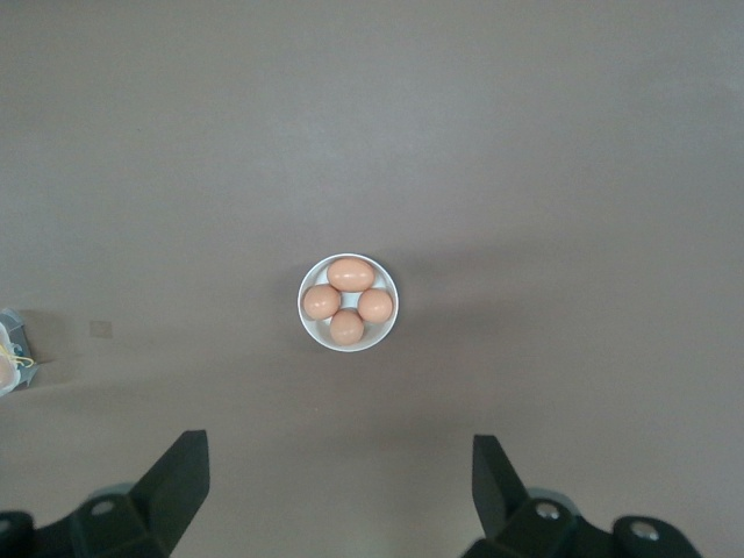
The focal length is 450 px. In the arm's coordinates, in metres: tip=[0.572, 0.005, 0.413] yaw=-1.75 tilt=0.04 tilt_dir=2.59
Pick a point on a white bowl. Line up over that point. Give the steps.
White bowl: pixel (319, 328)
Going straight down, the gripper lands at: (367, 282)
Error right in the picture ≈ -0.059 m
Error up in the picture ≈ -0.056 m
Picture right, in the arm's axes = (cos(yaw), sin(yaw)) = (cos(-1.75), sin(-1.75)) = (-0.178, -0.984)
Picture up, in the arm's axes = (-sin(yaw), cos(yaw)) = (0.984, -0.178)
Move = error right * picture right + error up * picture up = -0.059 * (-0.178, -0.984) + (-0.056) * (0.984, -0.178) = (-0.045, 0.068) m
Goal = tip + move = (0.572, 0.005) + (-0.045, 0.068) = (0.527, 0.073) m
Length of the move = sqrt((-0.045)^2 + 0.068^2) = 0.082 m
Lined up before moving (within 0.02 m)? 0.082 >= 0.02, so no
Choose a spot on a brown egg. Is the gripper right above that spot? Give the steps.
Brown egg: pixel (347, 328)
Going straight down, the gripper lands at: (367, 282)
Error right in the picture ≈ -0.024 m
Error up in the picture ≈ -0.052 m
Picture right, in the arm's axes = (cos(yaw), sin(yaw)) = (cos(-1.75), sin(-1.75)) = (-0.178, -0.984)
Picture up, in the arm's axes = (-sin(yaw), cos(yaw)) = (0.984, -0.178)
Move = error right * picture right + error up * picture up = -0.024 * (-0.178, -0.984) + (-0.052) * (0.984, -0.178) = (-0.047, 0.033) m
Goal = tip + move = (0.572, 0.005) + (-0.047, 0.033) = (0.525, 0.038) m
Length of the move = sqrt((-0.047)^2 + 0.033^2) = 0.057 m
Lined up (within 0.02 m)? 0.057 >= 0.02, so no
